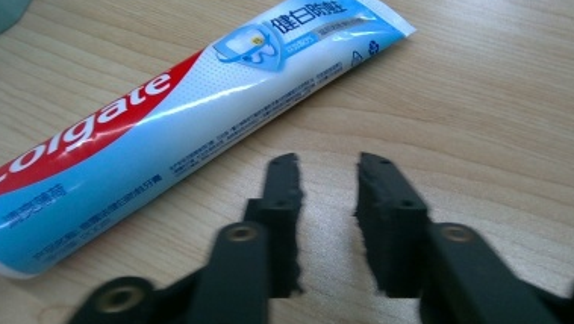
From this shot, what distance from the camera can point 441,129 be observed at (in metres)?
0.14

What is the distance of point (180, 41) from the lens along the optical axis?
7.13 inches

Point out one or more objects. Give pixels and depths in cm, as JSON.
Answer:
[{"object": "blue-white plastic toothpaste tube", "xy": [167, 124], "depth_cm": 12.1}]

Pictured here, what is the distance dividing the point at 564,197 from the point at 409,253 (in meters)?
0.09

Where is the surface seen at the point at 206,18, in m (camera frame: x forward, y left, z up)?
(0.187, 0.045, 0.081)

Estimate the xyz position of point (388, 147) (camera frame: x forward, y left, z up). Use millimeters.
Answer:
(140, -44, 6)

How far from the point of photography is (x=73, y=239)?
11.6 centimetres

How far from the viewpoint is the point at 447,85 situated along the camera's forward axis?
15.0cm

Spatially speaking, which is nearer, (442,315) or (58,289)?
(442,315)

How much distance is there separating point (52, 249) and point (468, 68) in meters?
0.18

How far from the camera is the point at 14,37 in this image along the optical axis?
0.644 ft

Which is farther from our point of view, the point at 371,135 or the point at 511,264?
the point at 371,135

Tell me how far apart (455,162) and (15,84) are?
22.2cm

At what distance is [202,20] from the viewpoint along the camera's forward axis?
0.19 m

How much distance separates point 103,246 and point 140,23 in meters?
0.13

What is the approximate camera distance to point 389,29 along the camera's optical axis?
15.4 cm

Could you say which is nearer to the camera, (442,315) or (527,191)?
(442,315)

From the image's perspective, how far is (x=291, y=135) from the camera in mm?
147
